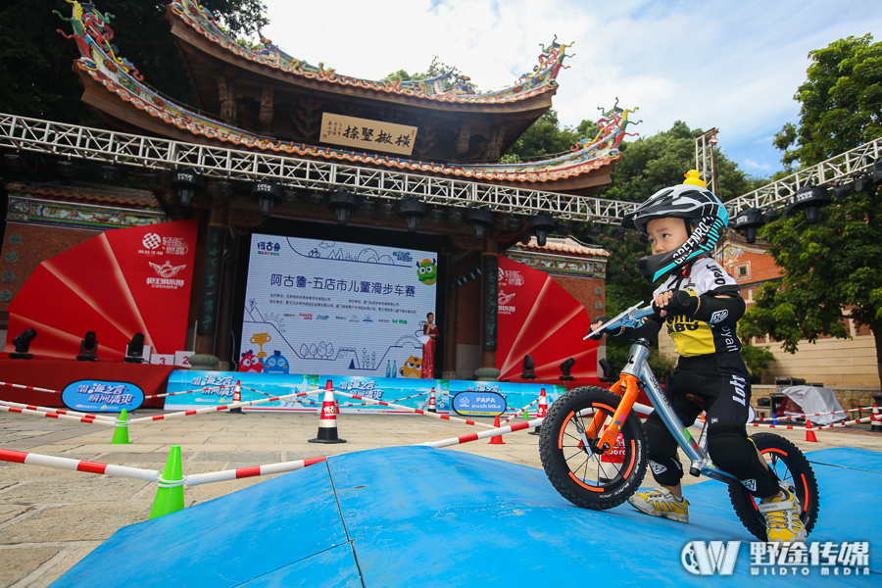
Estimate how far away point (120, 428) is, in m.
4.410
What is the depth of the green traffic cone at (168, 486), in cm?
205.3
